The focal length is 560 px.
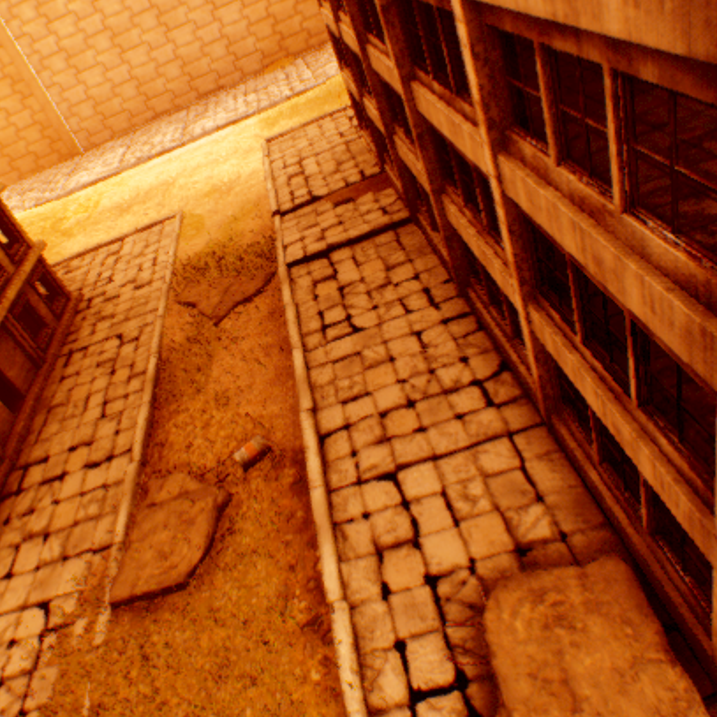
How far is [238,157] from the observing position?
103ft

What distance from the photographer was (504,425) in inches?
521

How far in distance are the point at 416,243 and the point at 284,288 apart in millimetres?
4794

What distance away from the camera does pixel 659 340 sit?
6.59 meters

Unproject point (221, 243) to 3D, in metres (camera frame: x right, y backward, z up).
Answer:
(-6.43, -25.08, 5.37)

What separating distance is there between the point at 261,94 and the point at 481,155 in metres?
33.8

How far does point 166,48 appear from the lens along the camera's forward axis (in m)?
39.8

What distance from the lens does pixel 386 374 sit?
50.4 feet

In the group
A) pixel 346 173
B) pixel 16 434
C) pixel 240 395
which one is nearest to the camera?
pixel 240 395

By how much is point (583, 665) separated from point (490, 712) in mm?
1597

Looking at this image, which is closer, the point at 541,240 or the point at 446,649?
the point at 541,240

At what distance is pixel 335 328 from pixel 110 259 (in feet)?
55.7

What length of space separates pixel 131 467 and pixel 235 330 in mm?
5868

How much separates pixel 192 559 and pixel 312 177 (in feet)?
62.0

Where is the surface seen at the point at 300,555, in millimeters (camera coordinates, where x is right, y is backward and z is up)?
(-1299, -12265, -3973)

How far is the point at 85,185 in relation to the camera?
3577 centimetres

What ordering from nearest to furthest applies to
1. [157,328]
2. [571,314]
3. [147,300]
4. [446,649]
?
1. [571,314]
2. [446,649]
3. [157,328]
4. [147,300]

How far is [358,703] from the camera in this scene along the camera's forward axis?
10072mm

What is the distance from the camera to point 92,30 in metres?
37.9

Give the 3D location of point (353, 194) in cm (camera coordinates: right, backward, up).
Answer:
(-30, -2372, 713)

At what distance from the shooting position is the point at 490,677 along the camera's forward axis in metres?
10.1

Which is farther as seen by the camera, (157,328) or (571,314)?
(157,328)

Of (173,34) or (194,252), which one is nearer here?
(194,252)
